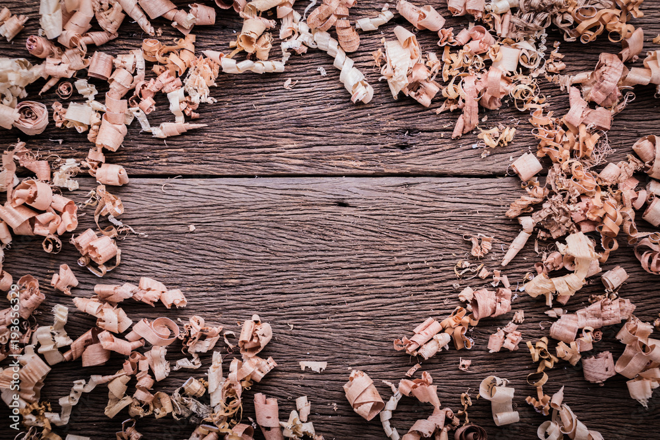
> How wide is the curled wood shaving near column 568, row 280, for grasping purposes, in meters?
About 0.036 meters
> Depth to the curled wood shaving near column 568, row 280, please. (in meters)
About 0.334 meters
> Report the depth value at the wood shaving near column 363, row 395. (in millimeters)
About 332 millimeters
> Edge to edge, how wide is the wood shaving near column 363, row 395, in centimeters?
About 2.3 centimeters
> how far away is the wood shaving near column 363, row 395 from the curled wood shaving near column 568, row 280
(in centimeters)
About 17.9 centimeters
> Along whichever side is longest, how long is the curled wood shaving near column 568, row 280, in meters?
About 0.059 meters
